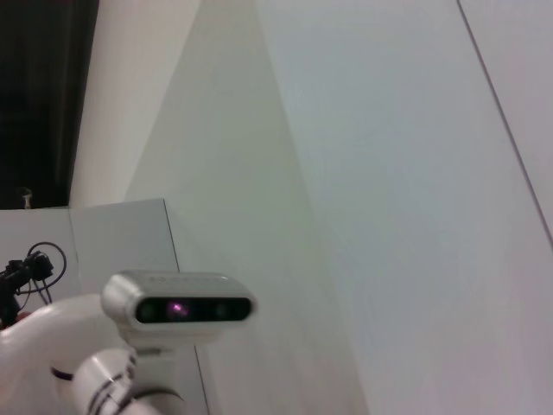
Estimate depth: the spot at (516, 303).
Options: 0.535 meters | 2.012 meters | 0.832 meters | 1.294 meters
0.535 meters

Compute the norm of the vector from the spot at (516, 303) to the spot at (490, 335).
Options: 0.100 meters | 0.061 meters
0.061 meters

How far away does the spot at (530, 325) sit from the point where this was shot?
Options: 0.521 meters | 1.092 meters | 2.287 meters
0.521 meters

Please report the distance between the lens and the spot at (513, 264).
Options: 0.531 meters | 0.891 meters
0.531 meters

